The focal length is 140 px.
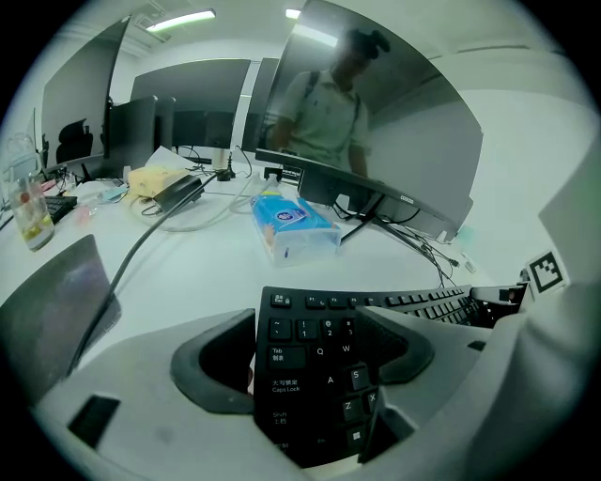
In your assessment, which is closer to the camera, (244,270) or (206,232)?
(244,270)

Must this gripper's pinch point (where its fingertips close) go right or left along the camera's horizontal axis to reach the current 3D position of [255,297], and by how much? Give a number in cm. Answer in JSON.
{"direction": "left", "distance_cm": 5.5}

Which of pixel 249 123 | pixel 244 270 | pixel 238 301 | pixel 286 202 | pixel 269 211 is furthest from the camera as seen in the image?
pixel 249 123

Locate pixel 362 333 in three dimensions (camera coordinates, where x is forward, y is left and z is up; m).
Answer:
(0.082, -0.039, -0.063)

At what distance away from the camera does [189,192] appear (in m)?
0.204

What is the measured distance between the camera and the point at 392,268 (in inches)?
9.10

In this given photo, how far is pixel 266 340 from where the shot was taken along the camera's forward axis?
86mm

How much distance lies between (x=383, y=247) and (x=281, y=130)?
11.44 inches

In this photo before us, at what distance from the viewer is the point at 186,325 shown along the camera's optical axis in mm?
53

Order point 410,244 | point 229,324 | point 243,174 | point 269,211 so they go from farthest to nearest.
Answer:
point 243,174 > point 410,244 > point 269,211 > point 229,324

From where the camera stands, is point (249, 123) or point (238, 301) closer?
point (238, 301)

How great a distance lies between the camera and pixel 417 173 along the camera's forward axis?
230 mm

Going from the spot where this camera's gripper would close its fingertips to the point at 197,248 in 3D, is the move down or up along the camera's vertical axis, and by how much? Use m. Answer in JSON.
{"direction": "up", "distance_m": 0.042}

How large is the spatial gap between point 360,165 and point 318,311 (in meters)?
0.224

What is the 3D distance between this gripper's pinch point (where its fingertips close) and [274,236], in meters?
0.077

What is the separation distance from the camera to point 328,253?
0.658ft

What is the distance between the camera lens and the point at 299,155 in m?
0.191

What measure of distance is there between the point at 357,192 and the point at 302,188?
14.5cm

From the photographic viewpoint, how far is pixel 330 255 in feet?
0.675

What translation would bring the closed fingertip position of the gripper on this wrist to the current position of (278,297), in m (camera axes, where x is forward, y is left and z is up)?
(0.000, 0.029, 0.006)

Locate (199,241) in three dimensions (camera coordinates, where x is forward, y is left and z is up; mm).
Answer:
(166, 141, -3)

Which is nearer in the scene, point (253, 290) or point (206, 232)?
point (253, 290)

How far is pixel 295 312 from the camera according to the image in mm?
105

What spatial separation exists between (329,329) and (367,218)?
333mm

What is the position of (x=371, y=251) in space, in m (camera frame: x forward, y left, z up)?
(0.259, -0.130, -0.023)

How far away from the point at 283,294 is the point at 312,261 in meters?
0.086

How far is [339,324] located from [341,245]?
159 millimetres
